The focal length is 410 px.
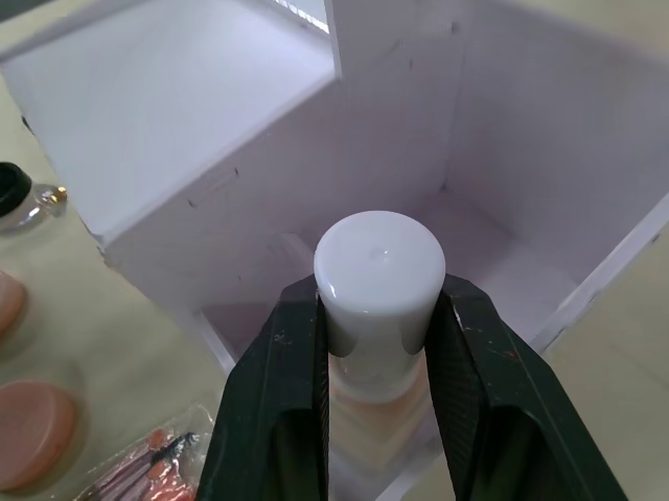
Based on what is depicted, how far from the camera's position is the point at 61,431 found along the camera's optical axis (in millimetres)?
213

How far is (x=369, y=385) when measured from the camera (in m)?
0.098

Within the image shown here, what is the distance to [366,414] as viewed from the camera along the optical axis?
4.38 inches

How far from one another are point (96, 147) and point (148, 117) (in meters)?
0.024

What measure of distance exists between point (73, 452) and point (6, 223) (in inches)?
7.36

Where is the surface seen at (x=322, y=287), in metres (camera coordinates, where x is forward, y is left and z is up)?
(0.078, 0.003, -0.008)

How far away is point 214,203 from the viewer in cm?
14.7

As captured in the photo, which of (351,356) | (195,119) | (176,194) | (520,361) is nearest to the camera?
(520,361)

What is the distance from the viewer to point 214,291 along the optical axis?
17.4 cm

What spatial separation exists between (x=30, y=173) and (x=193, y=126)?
0.270 meters

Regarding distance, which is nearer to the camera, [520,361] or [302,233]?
[520,361]

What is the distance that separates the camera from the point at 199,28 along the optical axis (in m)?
0.207

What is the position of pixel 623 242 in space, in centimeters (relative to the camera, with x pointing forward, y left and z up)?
(11.1, -7.8, 0.1)

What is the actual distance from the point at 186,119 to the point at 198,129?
10mm

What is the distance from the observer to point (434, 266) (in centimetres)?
7.8

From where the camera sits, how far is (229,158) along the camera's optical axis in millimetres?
143

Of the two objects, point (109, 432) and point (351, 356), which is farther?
point (109, 432)

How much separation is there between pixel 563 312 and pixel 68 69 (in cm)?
24.0

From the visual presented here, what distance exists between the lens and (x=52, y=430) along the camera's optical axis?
211 millimetres

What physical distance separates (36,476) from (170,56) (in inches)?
8.72

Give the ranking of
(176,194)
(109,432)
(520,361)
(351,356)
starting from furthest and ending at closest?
(109,432)
(176,194)
(351,356)
(520,361)

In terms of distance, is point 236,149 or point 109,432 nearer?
point 236,149

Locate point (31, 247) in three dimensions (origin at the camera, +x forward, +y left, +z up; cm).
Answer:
(30.0, 22.6, -0.1)
